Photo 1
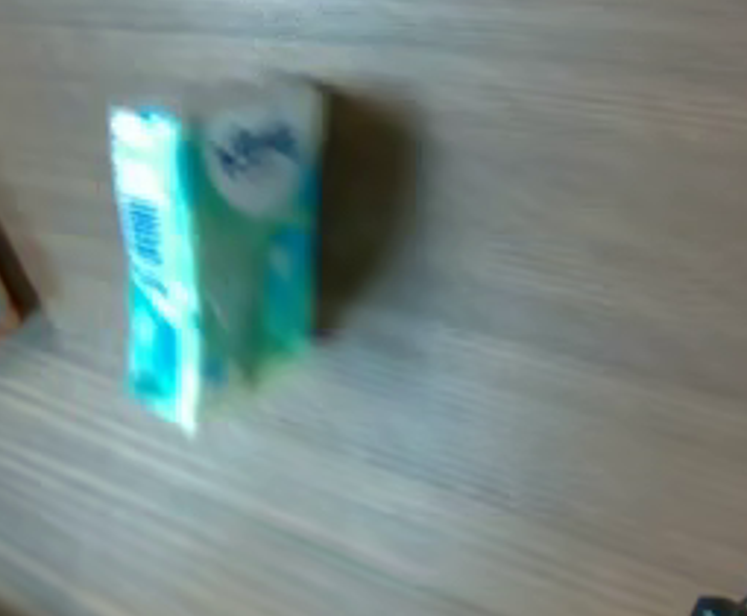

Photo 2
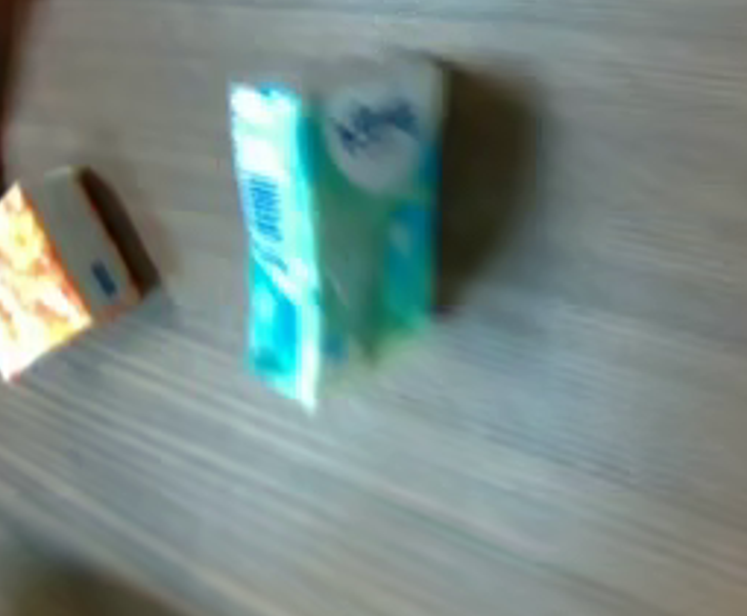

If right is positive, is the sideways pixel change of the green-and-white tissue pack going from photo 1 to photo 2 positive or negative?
Positive
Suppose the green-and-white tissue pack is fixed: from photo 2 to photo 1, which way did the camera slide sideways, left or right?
Right
